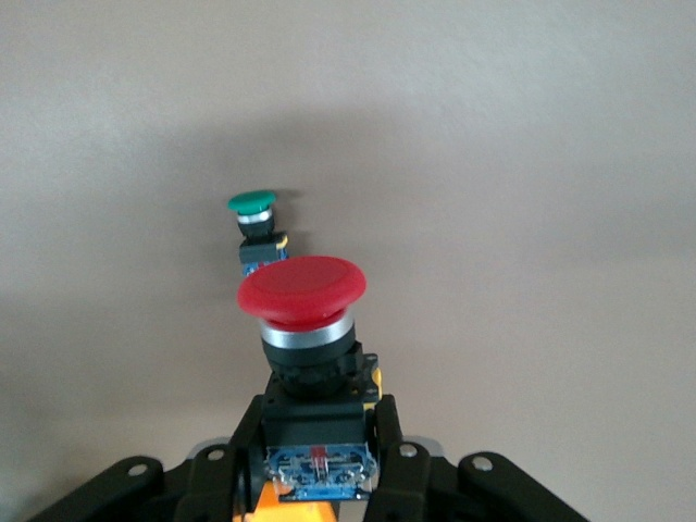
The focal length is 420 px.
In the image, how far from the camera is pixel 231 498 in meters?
0.092

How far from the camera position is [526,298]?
1.221 feet

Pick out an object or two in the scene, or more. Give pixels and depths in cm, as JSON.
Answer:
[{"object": "red mushroom-capped push button", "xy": [300, 290], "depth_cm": 12.2}]

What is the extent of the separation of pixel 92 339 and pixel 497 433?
1.388 feet

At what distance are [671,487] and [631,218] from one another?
0.305m

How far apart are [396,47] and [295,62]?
0.077 m

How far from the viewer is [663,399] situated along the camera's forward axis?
39.8cm

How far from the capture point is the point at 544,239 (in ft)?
1.155

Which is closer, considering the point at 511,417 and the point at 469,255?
the point at 469,255

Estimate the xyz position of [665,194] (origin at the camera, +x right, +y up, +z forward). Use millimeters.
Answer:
(250, 55, 331)

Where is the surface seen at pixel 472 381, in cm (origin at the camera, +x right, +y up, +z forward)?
(11.8, -11.5, 40.8)

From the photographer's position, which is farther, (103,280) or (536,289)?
(103,280)

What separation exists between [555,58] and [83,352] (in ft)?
1.661

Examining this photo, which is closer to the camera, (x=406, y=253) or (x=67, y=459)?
(x=406, y=253)

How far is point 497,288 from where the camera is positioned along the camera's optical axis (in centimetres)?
37.1

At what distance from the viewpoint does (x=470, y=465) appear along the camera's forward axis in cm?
10.7

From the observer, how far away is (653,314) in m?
0.368

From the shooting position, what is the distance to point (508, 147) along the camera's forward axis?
1.076 feet
